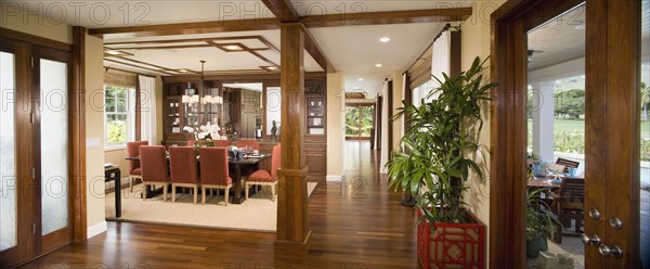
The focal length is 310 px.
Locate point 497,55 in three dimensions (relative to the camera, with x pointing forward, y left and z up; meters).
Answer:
(2.20, -1.24, 0.56)

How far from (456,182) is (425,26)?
1.78 m

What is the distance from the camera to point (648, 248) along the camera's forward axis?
1197mm

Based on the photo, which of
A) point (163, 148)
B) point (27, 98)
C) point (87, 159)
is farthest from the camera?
point (163, 148)

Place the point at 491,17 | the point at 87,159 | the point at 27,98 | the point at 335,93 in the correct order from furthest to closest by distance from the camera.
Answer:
the point at 335,93 > the point at 87,159 > the point at 27,98 > the point at 491,17

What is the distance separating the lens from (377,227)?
3.72 m

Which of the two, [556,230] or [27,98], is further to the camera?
[27,98]

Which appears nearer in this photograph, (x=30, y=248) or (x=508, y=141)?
(x=508, y=141)

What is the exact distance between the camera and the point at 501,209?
223cm

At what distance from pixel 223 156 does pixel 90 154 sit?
1544 mm

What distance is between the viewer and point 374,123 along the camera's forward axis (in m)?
15.3

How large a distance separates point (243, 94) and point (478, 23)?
25.6 feet

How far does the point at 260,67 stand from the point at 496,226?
5298 millimetres

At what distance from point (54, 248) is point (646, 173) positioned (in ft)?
14.8

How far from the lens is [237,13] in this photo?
2.95 metres

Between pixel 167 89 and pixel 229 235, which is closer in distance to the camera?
pixel 229 235

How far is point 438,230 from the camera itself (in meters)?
2.41

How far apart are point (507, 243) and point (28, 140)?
4.18 metres

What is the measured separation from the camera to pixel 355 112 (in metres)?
18.0

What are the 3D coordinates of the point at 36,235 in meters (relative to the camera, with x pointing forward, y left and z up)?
(2.91, 2.74, -0.96)

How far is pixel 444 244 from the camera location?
7.89 ft

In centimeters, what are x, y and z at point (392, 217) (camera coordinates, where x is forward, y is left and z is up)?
(409, -90, -110)

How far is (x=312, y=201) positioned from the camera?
16.1 feet
